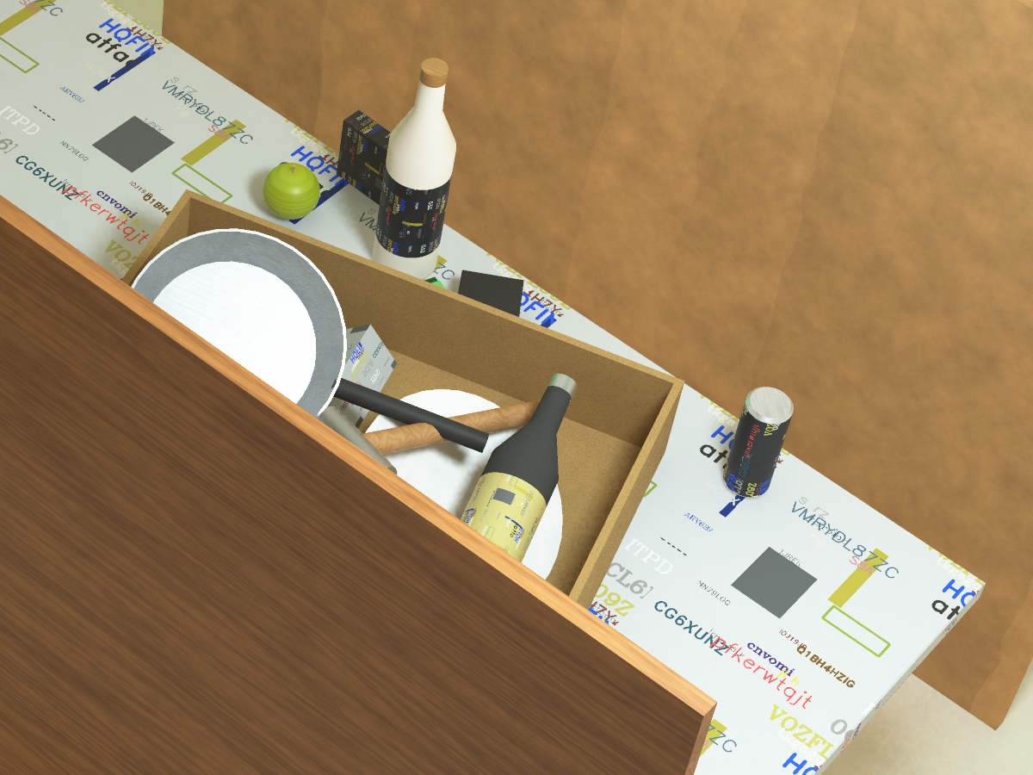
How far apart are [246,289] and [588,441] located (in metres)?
0.43

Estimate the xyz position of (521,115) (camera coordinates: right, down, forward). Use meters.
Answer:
(0.006, -0.351, 3.695)

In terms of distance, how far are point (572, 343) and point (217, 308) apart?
0.39m

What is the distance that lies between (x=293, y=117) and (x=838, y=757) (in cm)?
116.5

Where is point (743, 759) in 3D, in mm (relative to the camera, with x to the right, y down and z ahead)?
(233, 383, 2934)

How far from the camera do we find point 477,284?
327.9 cm

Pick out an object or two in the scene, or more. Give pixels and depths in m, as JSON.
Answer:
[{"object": "box", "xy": [363, 154], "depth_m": 3.363}]

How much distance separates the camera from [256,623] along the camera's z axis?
8.893 ft

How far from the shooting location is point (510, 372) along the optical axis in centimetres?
319.1

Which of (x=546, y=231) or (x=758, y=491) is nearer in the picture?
(x=758, y=491)

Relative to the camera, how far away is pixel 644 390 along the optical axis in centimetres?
313.1

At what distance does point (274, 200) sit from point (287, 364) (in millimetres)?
346

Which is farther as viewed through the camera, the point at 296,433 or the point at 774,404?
the point at 774,404

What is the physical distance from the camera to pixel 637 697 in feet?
7.82

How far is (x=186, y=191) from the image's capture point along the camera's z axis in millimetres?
3197

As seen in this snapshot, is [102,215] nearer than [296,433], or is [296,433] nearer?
[296,433]

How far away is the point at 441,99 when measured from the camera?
314.5cm

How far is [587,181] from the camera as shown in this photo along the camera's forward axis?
145.01 inches
